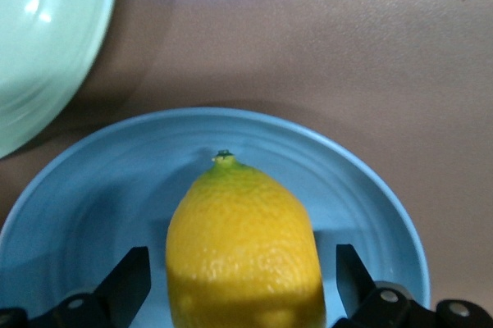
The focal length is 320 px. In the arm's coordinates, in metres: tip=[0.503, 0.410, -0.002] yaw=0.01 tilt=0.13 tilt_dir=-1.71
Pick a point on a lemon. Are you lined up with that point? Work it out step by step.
Lemon: at (243, 267)
Going straight down, the gripper lands at: (243, 248)
Offset right in the image ≈ 0.004 m
Offset up in the image ≈ 0.031 m (as if seen from straight overhead; perspective puts the point's pixel below the landing spot)
Image right, in the arm's axes = (cos(yaw), sin(yaw)) = (cos(0.01), sin(0.01)) = (1.000, 0.010)
Image up, in the arm's axes = (-sin(yaw), cos(yaw)) = (-0.010, 1.000)
Move = offset right × image right + offset up × image up = 0.004 × (1.000, 0.010) + 0.031 × (-0.010, 1.000) = (0.004, 0.031) m
Goal = tip + move = (0.503, 0.410) + (0.004, 0.031) = (0.507, 0.441) m
Length of the move = √(0.004² + 0.031²) = 0.031 m
Lined up (within 0.02 m)? 0.031 ≥ 0.02, so no
